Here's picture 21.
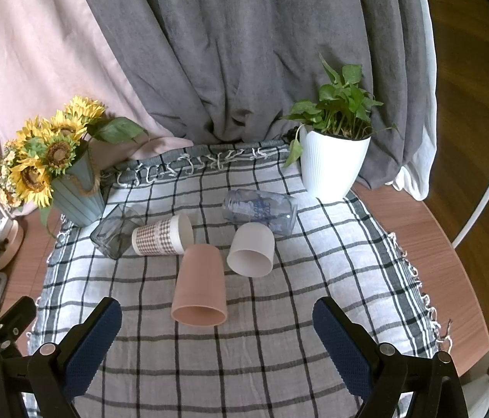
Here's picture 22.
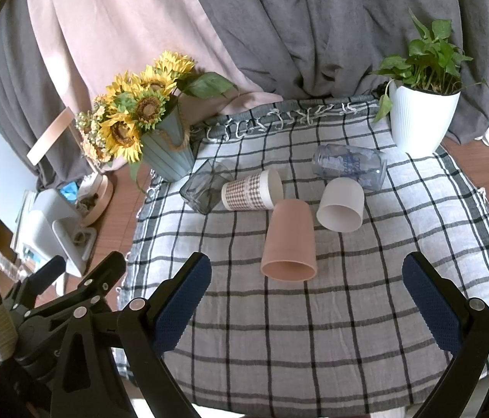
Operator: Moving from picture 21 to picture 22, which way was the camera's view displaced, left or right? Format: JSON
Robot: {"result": "left"}
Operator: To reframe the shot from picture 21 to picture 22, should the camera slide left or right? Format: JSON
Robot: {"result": "left"}
